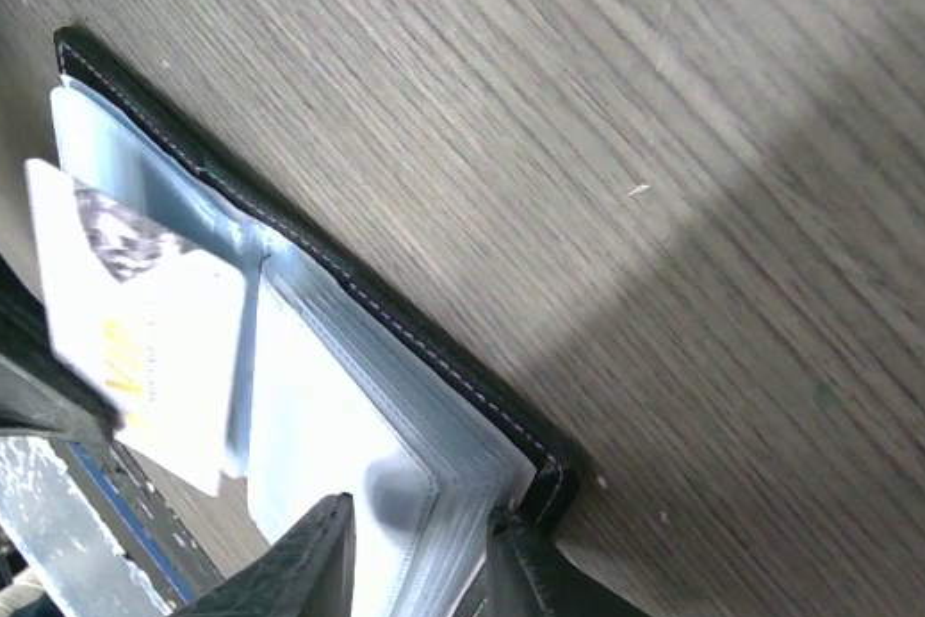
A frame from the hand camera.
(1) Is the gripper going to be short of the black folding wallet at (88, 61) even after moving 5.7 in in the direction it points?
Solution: nope
